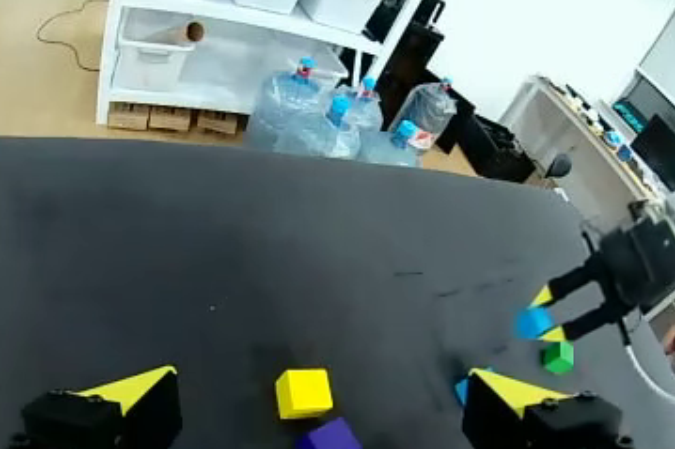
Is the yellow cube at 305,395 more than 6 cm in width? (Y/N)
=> N.
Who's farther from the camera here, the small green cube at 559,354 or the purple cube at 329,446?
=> The more distant is the small green cube.
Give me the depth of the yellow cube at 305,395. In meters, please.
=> 0.257 m from the camera.
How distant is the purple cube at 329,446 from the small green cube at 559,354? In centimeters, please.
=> About 32.7 cm.
